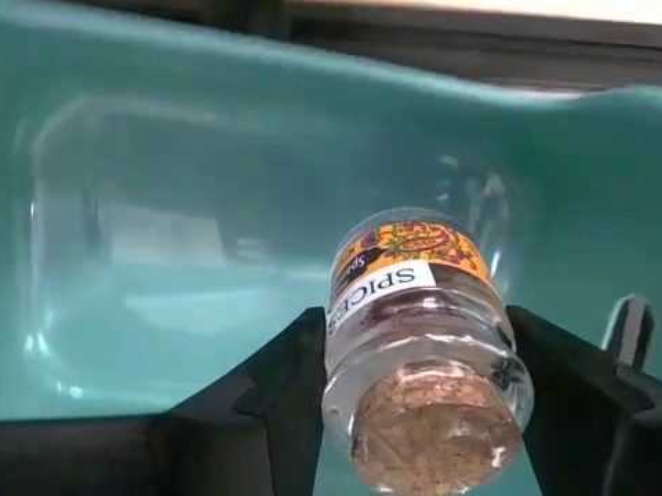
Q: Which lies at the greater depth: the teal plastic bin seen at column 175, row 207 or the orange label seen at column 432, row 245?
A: The teal plastic bin.
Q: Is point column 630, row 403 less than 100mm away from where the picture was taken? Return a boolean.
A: True
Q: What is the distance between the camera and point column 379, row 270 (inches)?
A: 3.5in.
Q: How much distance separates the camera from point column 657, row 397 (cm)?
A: 5.9cm.
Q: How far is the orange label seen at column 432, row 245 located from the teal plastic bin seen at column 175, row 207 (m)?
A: 0.108m.
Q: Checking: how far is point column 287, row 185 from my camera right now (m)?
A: 0.165m.
